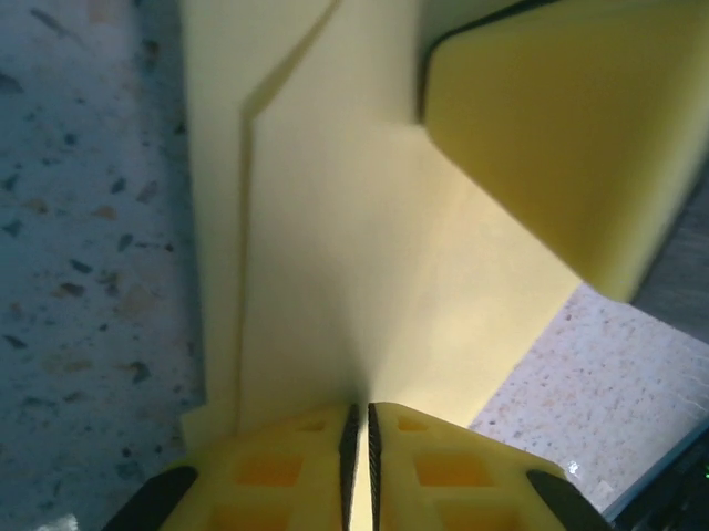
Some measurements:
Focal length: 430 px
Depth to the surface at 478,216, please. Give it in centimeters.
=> 9.2 cm
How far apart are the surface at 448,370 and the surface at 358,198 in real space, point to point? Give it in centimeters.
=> 5.8 cm
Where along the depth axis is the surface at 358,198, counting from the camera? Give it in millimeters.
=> 73 mm
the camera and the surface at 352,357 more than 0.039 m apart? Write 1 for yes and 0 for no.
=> 1
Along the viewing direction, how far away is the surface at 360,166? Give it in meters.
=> 0.071 m
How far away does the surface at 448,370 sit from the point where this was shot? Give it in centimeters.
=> 11.0 cm
